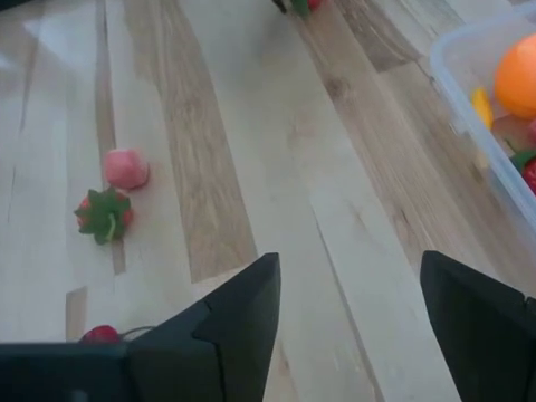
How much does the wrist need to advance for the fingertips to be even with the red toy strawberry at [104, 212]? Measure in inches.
Roughly 4.9 in ahead of the tips.
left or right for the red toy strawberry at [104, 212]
Confirmed: left.
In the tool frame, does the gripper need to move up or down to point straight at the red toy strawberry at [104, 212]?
Go down.
